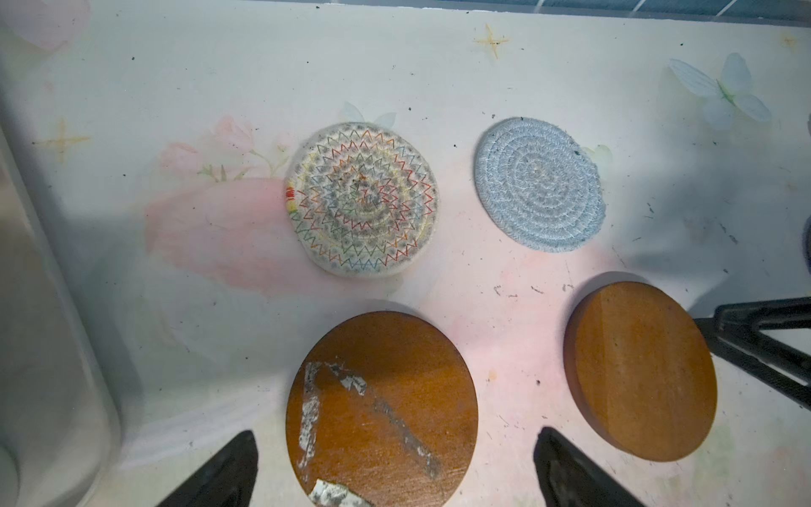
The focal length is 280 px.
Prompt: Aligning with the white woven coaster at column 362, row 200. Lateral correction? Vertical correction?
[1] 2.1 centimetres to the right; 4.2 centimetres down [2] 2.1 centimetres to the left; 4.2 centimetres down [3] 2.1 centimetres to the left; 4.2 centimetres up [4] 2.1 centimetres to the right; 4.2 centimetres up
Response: 3

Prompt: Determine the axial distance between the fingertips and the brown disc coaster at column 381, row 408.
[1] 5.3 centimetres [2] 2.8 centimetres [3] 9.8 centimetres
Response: 1

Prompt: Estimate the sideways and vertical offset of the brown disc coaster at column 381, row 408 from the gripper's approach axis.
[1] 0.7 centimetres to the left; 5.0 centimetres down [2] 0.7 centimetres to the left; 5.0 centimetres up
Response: 1

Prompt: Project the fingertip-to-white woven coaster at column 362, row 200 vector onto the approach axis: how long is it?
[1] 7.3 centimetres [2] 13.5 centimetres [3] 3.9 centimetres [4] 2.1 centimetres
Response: 2

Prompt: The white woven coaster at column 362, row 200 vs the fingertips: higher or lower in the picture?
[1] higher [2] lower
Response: 1

